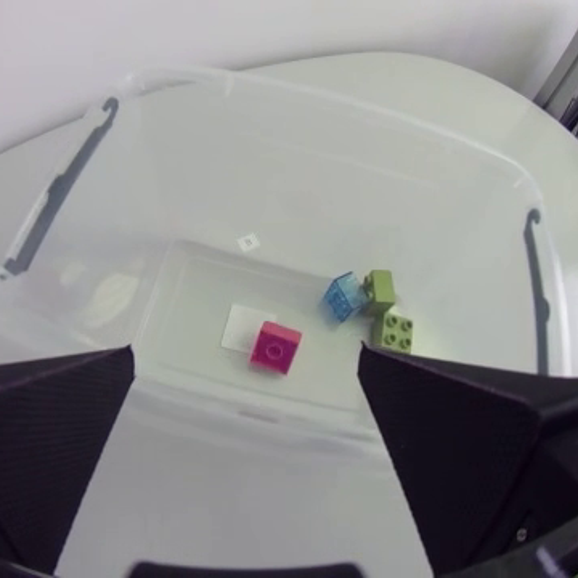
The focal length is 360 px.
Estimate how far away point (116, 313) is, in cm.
30.5
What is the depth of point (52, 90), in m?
0.383
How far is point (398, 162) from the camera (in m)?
0.213
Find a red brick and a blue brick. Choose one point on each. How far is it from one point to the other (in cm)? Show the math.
Red brick: pixel (273, 344), depth ≈ 27.8 cm
Blue brick: pixel (345, 297), depth ≈ 29.4 cm
Gap across the image ≈ 7.0 cm
Depth gap = 29.4 − 27.8 = 1.6 cm
Total distance = √(gap across the image² + depth gap²) = √(7.0² + 1.6²) = 7.2 cm
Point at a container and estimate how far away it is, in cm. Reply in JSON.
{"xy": [276, 98], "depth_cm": 20.0}
